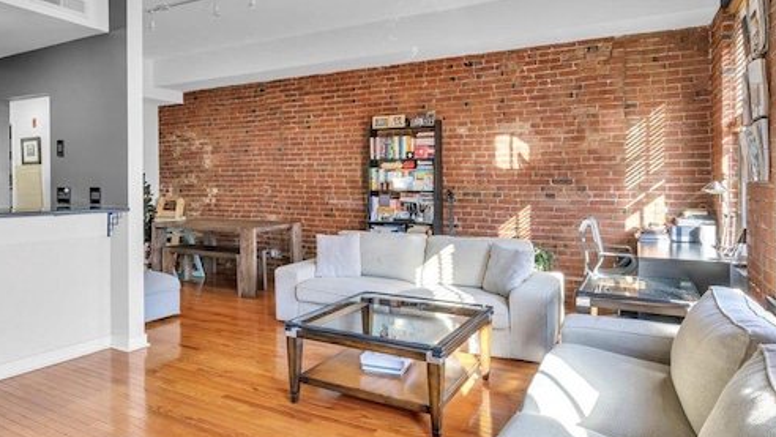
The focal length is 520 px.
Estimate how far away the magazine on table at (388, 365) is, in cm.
286.1
